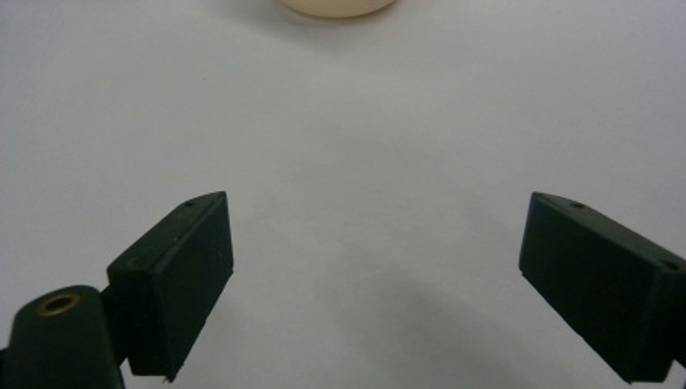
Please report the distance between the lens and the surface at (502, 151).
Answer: 6.7 inches
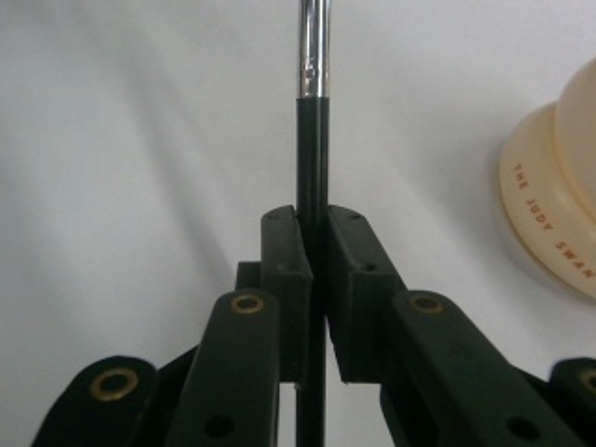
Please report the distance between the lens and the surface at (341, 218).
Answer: 3.8 inches
